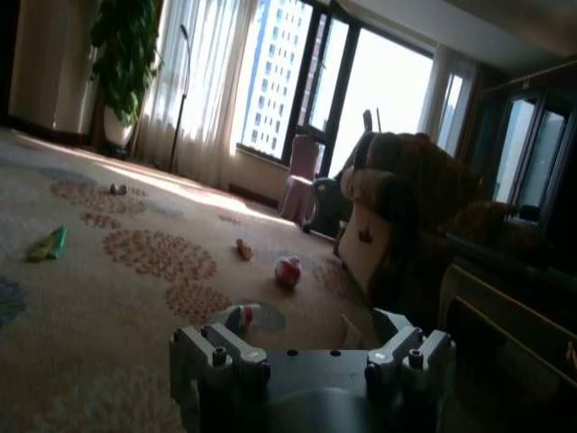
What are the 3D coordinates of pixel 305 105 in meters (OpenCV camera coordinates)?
(0.193, -1.251, 4.260)

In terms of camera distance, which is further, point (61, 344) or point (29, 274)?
point (29, 274)

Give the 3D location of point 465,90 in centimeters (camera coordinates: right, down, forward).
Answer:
(249.6, -138.8, 417.8)

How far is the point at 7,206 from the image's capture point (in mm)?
1402

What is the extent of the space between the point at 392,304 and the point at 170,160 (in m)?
3.293

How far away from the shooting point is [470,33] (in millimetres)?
3468

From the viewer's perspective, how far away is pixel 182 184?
3.376 m

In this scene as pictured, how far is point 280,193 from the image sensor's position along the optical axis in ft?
13.918

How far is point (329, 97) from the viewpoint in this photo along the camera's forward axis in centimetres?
428.2

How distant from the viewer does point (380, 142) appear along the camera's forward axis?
7.532 feet

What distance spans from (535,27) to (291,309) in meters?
3.610

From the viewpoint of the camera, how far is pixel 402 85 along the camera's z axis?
436.8 cm

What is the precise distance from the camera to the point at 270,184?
422.2cm

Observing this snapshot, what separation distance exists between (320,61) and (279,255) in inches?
107.66

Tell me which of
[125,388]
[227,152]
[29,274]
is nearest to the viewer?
[125,388]

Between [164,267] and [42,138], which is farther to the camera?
[42,138]

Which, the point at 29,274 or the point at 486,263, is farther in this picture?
the point at 486,263

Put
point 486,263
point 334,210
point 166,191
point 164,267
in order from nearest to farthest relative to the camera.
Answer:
point 486,263 < point 164,267 < point 166,191 < point 334,210

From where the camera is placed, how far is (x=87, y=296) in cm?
100.8

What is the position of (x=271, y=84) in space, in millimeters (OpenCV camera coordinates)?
(-291, -1466, 4224)

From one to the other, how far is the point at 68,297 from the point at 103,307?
11.0cm

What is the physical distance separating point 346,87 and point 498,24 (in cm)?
183.0

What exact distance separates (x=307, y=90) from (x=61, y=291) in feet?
12.384
